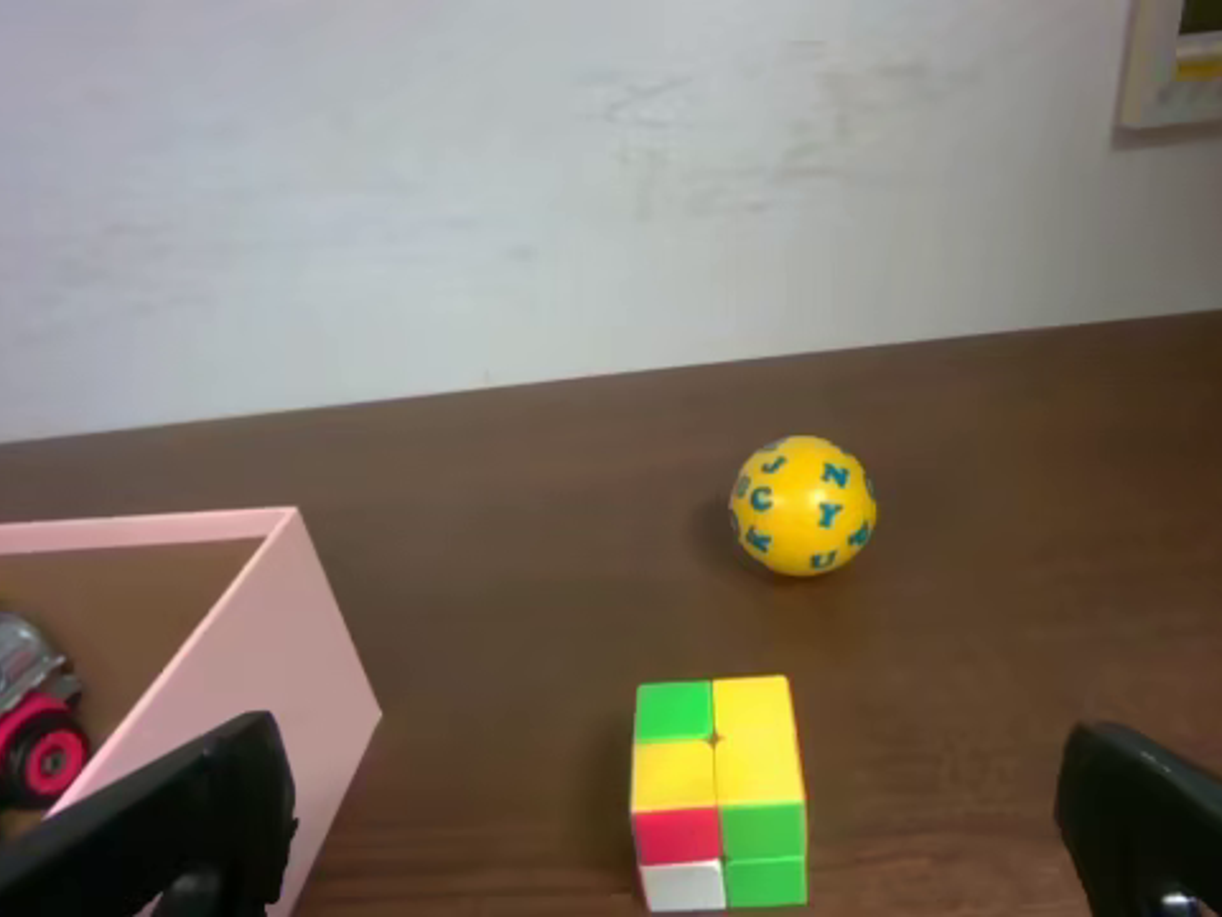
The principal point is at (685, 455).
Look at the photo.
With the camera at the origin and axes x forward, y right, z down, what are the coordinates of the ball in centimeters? 35.6, 5.1, 1.6
